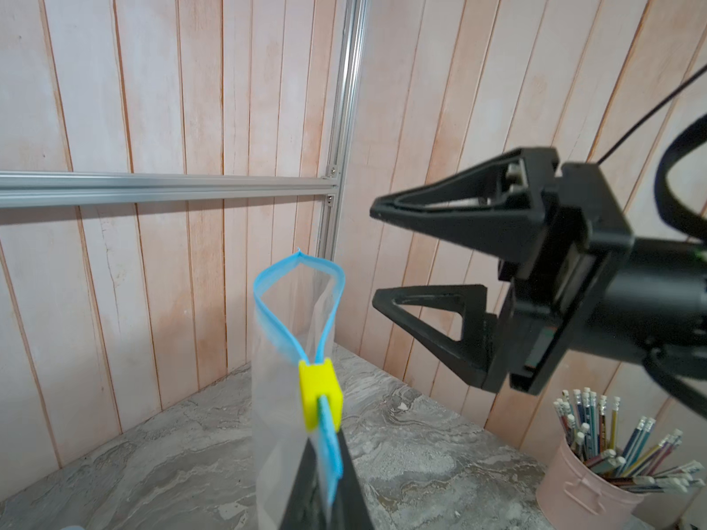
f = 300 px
[INFO] deeper of the spot at pixel (176, 441) and the spot at pixel (455, 438): The spot at pixel (455, 438)
[INFO] the spot at pixel (381, 205) observed depth: 14.7cm
[INFO] deeper object, the spot at pixel (223, 191) vs the spot at pixel (477, 407): The spot at pixel (477, 407)
[INFO] range the spot at pixel (381, 205) to the spot at pixel (223, 191): 37.7cm
[INFO] the spot at pixel (148, 355) depth: 44.2cm
